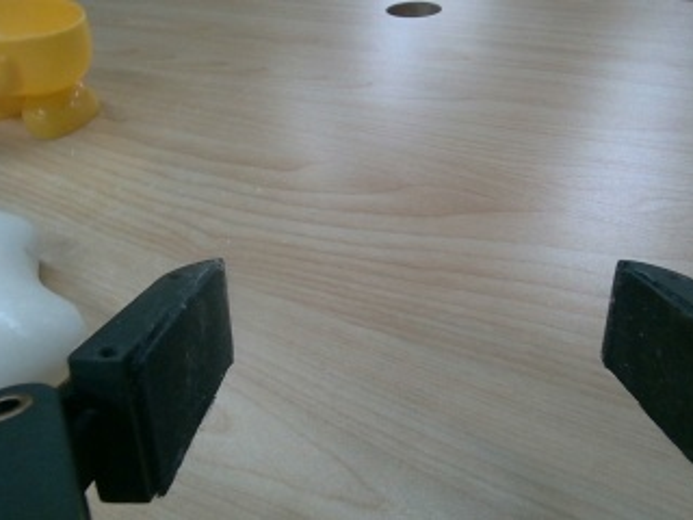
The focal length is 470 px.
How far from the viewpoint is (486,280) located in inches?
6.54

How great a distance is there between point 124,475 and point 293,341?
90mm

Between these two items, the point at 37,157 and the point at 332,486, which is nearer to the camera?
the point at 332,486

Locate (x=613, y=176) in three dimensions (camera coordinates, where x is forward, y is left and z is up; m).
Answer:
(0.204, -0.121, 0.038)

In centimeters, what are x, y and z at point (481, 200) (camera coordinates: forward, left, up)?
(20.0, -5.9, 2.6)

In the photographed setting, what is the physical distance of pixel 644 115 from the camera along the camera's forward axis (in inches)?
9.49

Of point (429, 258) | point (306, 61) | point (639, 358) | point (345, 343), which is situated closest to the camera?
point (639, 358)

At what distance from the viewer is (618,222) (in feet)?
0.595

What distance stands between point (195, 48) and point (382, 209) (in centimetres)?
26.9

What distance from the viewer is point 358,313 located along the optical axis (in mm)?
161

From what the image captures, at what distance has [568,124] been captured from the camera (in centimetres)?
24.2

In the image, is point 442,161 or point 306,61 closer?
point 442,161

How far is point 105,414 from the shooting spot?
6.4 cm

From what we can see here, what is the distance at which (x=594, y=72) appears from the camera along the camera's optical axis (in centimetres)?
28.8

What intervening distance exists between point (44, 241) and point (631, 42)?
1.240 feet

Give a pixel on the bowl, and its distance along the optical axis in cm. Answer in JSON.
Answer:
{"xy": [14, 59], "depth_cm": 24.9}

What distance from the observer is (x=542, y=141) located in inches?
9.10

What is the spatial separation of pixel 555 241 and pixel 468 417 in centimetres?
8.4
